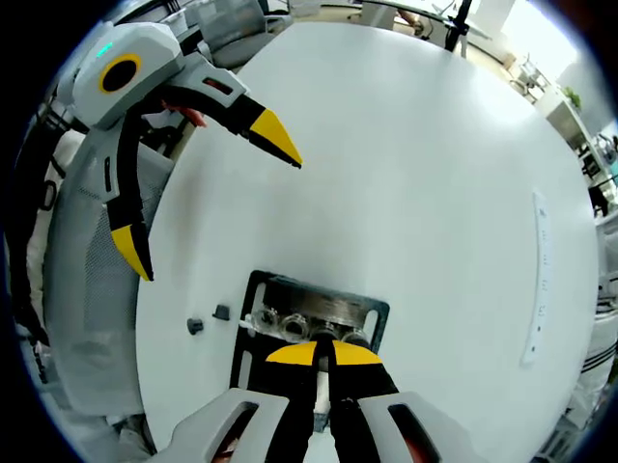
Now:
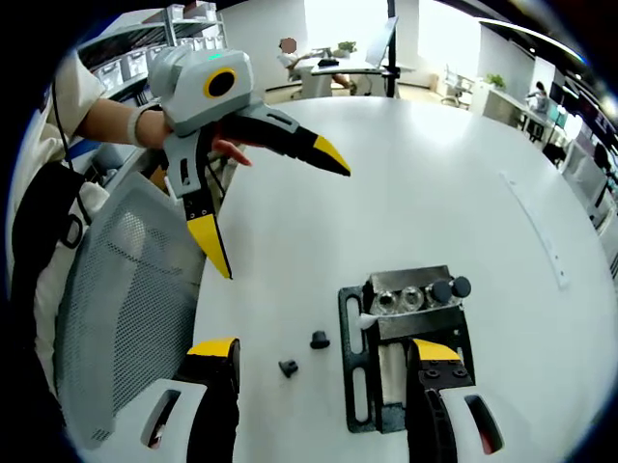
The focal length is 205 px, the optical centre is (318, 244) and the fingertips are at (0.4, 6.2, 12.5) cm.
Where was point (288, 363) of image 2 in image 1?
[195, 323]
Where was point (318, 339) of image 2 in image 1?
[218, 313]
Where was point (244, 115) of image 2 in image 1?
[176, 83]
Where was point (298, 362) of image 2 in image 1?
[204, 324]
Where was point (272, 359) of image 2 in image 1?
[186, 312]
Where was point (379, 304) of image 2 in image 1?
[258, 316]
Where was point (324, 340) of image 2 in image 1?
[225, 316]
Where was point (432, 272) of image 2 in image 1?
[341, 306]
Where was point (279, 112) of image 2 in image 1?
[222, 74]
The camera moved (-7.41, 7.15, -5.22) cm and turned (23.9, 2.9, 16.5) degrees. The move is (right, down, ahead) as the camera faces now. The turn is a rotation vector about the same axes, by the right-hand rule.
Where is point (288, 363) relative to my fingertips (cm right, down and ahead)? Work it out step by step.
In image 1: (195, 323)
Lens distortion: too large to triangulate
Estimated depth ≈ 16.7 cm
Right of the camera ≈ -2.8 cm
Down from the camera ≈ 11.1 cm
Offset = (right, down, depth) − fingertips = (-2.8, 11.1, 16.7) − (0.4, 6.2, 12.5) = (-3.2, 4.9, 4.2) cm
Between the fingers? no
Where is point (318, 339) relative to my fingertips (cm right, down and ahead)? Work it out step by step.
In image 1: (218, 313)
Lens distortion: too large to triangulate
Estimated depth ≈ 17.6 cm
Right of the camera ≈ 0.0 cm
Down from the camera ≈ 8.8 cm
Offset = (right, down, depth) − fingertips = (0.0, 8.8, 17.6) − (0.4, 6.2, 12.5) = (-0.4, 2.6, 5.1) cm
Between the fingers? no
